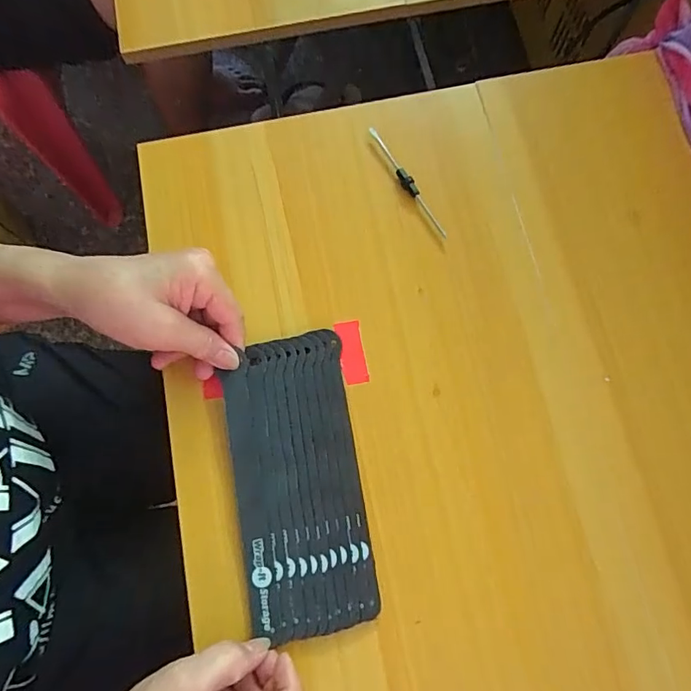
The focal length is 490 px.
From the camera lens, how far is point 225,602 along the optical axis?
0.331 metres

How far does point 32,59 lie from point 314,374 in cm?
79.0

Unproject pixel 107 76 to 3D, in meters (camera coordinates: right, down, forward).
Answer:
(-0.550, -0.620, 1.152)

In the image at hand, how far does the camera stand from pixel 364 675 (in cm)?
30.9

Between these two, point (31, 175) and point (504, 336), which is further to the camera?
point (31, 175)

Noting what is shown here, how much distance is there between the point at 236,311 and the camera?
1.078ft

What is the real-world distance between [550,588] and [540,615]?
19 millimetres

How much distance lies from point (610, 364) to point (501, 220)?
145 millimetres

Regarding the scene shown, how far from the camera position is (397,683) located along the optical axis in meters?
0.309

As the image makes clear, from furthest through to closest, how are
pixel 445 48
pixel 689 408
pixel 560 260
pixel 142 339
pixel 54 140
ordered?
pixel 445 48 → pixel 54 140 → pixel 560 260 → pixel 689 408 → pixel 142 339

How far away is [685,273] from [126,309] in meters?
0.412

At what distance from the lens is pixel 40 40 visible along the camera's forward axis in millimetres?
762

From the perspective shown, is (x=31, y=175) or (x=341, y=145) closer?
(x=341, y=145)

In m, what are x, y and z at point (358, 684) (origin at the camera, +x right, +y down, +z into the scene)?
(0.008, 0.220, 0.309)

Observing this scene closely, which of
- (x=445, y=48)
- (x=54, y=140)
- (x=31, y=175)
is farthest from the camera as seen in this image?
(x=31, y=175)

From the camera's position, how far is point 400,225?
1.311 ft

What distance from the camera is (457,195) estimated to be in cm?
41.1

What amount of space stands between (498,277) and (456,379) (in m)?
0.095

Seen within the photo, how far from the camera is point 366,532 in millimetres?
328

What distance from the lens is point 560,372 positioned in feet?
1.208

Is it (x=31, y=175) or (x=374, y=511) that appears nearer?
(x=374, y=511)

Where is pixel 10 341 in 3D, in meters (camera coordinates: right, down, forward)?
(-0.315, -0.003, 0.461)

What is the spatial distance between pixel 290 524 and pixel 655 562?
0.250 metres
